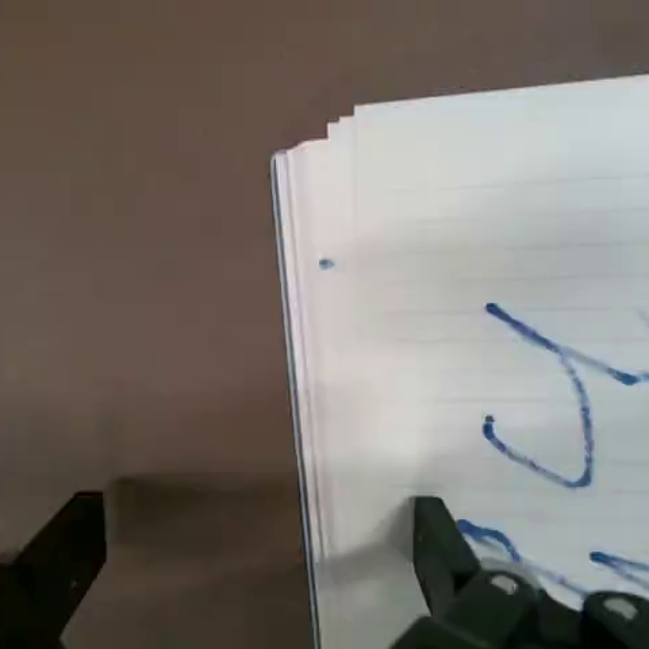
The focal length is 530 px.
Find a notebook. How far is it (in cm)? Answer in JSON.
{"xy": [500, 260], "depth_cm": 13.6}
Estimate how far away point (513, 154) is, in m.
0.135
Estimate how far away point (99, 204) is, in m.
0.152
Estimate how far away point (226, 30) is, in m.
0.147
